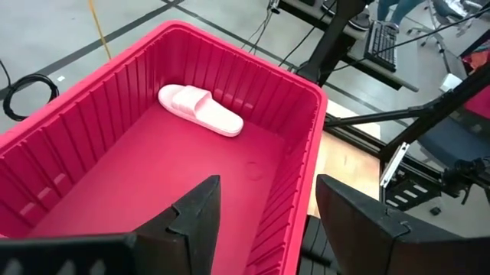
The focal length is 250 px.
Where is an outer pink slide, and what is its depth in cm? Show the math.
Position in the image: (187, 100)
Endpoints: (160, 89), (243, 124)
Size in pixels = √((243 - 160)² + (124 - 89)²) = 90 px
Real size ≈ 24.0 cm
Distance from the camera = focal length × real size / size in pixels = 250 × 24.0 / 90 = 66.7 cm
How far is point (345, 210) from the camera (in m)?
0.08
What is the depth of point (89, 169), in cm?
50.5
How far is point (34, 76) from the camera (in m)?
1.44
